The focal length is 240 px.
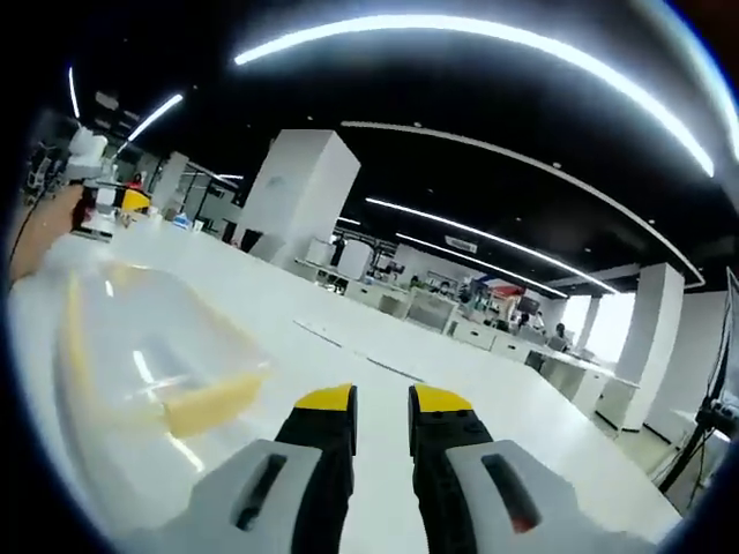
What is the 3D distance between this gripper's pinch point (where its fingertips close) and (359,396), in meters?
0.179

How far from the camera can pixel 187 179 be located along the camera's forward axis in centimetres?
391.6

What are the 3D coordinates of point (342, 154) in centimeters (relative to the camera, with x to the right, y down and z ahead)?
(-58.8, -182.8, 314.6)

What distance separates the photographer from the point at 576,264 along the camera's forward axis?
377.4cm

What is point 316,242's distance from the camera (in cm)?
275.5

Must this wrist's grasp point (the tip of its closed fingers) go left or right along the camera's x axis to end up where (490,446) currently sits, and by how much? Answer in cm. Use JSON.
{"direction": "right", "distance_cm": 2.2}

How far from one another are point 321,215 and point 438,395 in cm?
338.4

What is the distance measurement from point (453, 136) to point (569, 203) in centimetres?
180.5

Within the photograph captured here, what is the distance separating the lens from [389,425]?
0.232 meters

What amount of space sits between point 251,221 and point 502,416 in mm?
3454

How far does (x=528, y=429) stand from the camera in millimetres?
283

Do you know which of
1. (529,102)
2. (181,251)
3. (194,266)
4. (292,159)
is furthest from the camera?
(292,159)

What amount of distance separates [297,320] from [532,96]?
242.0cm

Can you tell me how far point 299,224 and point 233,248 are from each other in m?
1.742

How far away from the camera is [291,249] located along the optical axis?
285.8 centimetres

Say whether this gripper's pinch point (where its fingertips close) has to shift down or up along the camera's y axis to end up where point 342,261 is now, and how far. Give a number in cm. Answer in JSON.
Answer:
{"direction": "up", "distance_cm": 26.2}

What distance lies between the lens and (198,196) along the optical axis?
4291mm

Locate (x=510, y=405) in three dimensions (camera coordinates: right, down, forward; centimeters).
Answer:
(24.8, 24.3, 38.1)

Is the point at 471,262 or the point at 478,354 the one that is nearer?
the point at 478,354

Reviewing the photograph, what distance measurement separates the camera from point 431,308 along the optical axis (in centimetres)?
214.0

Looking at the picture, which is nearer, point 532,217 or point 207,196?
point 532,217

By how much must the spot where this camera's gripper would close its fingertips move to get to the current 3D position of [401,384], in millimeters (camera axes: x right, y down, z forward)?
(17, 108, 229)

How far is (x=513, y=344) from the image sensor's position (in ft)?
6.699

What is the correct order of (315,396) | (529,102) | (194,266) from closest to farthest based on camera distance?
1. (315,396)
2. (194,266)
3. (529,102)

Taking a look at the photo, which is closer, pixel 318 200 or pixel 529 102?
pixel 529 102

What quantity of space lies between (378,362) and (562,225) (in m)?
3.886

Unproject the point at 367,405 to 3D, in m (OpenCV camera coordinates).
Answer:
(-0.018, 0.148, 0.262)
